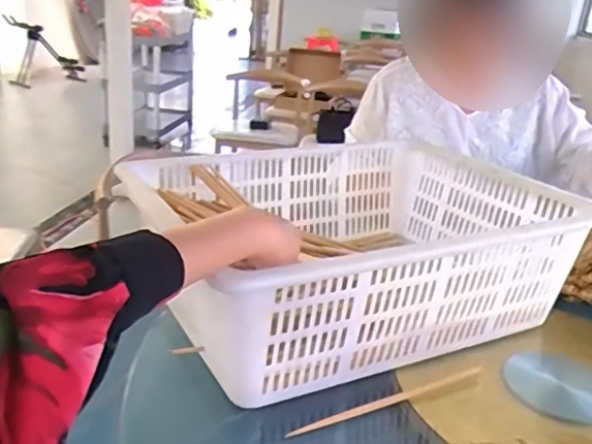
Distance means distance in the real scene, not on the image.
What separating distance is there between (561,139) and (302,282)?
0.86 meters

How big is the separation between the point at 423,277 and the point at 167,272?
28.3cm

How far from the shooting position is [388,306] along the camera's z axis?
23.17 inches

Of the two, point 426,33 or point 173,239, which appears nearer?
point 173,239

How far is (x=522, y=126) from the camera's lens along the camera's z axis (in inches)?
46.29

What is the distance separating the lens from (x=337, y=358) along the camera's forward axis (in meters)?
0.59

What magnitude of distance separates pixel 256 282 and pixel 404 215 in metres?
0.51

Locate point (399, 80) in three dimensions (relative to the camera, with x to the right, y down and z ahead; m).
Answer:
(0.206, -0.285, 1.176)

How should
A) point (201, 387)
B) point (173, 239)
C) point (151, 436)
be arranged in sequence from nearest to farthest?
point (173, 239) < point (151, 436) < point (201, 387)

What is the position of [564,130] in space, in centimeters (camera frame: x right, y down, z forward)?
(51.8, -17.7, 115.2)

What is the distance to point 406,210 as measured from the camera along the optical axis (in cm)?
94.0

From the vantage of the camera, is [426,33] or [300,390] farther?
[426,33]

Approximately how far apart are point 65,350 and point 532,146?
1062mm

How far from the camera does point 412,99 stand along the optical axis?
117.9cm

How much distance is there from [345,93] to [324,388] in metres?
2.11

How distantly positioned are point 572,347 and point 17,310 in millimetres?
657

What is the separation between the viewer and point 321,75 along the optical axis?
113.84 inches

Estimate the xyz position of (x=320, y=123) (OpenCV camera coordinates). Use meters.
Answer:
(0.099, -0.400, 2.359)

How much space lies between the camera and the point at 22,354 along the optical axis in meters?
0.32

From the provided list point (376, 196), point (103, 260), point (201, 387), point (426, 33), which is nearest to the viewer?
point (103, 260)

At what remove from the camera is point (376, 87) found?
3.928 ft

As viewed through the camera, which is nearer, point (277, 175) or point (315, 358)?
point (315, 358)

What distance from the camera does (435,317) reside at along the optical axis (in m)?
0.63
